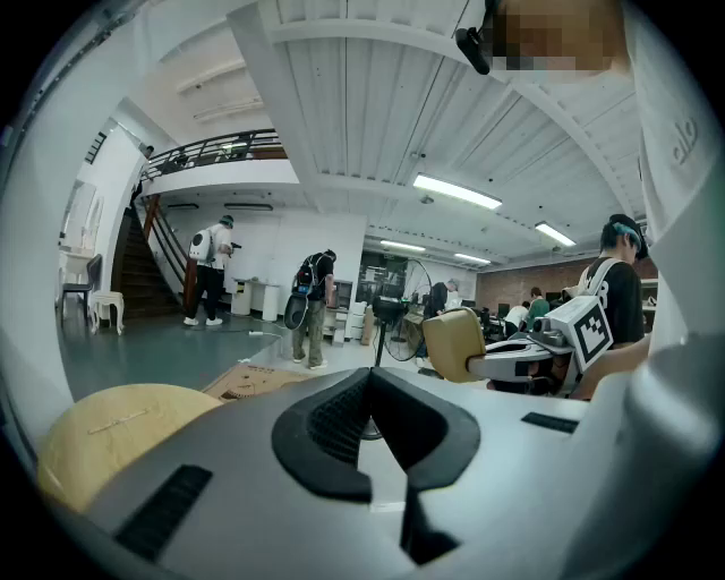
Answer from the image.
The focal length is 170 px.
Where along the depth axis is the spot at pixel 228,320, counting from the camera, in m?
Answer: Close to 2.66 meters.
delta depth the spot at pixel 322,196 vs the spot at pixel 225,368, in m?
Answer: The spot at pixel 322,196 is farther by 1.73 meters.
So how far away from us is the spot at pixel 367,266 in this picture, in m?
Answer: It's roughly 4.98 meters from the lens.
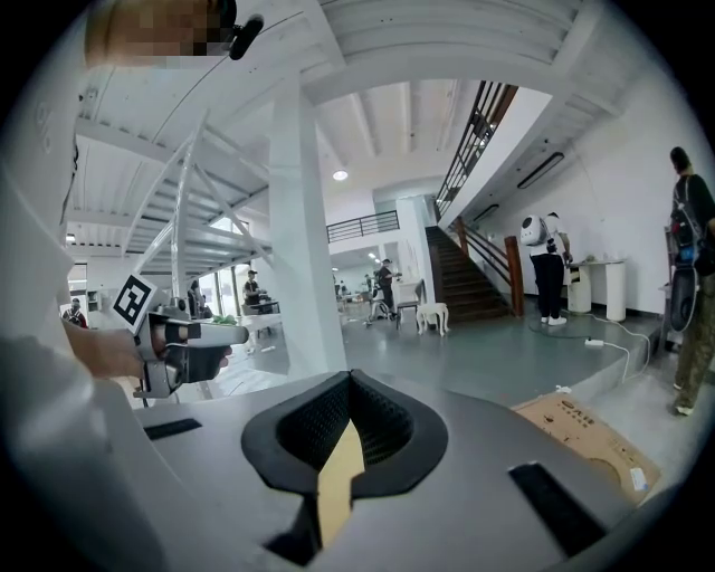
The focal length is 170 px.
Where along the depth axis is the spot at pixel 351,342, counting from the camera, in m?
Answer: Close to 2.60 meters.
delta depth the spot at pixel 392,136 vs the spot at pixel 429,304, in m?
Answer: The spot at pixel 392,136 is farther by 2.50 meters.
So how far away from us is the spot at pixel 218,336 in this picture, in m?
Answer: It's roughly 0.18 meters from the lens.
